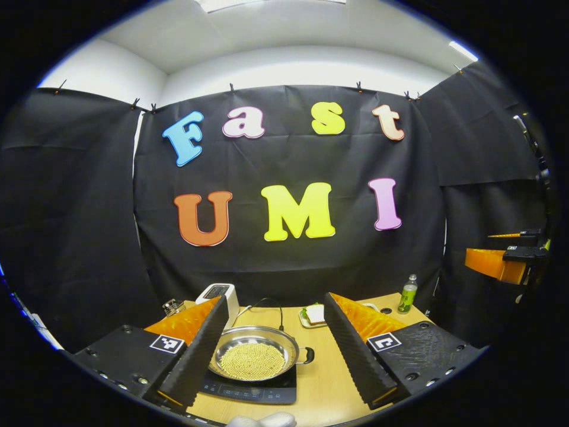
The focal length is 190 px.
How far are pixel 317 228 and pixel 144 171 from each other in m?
0.990

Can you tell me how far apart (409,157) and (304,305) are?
1046 millimetres

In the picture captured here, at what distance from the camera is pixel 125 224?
2.349 ft

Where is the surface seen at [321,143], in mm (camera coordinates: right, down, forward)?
(191, -408, 898)

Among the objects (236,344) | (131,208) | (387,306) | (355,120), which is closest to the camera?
(236,344)

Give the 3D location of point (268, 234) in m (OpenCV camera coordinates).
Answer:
(-0.075, 0.110, 0.867)

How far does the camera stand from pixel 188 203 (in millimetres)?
844

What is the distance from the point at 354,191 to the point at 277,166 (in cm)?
39.6

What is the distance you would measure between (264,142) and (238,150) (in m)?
0.136

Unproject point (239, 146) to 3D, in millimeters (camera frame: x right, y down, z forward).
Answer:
(-222, -379, 875)

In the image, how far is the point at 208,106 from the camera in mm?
865

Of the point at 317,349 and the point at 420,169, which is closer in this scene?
the point at 317,349

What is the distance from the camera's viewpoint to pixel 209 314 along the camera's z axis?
0.103 m

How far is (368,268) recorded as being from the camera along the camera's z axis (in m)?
0.852

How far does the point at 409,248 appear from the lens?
2.733 ft

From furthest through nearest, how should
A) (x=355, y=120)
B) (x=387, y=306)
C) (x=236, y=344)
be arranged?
(x=355, y=120), (x=387, y=306), (x=236, y=344)

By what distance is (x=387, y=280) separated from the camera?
84.5cm

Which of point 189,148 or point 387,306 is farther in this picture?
point 189,148

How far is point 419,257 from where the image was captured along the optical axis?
82.0 cm

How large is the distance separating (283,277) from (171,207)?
678mm

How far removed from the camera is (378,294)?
2.786 feet

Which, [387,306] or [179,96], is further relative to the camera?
[179,96]

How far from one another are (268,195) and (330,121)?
577 millimetres
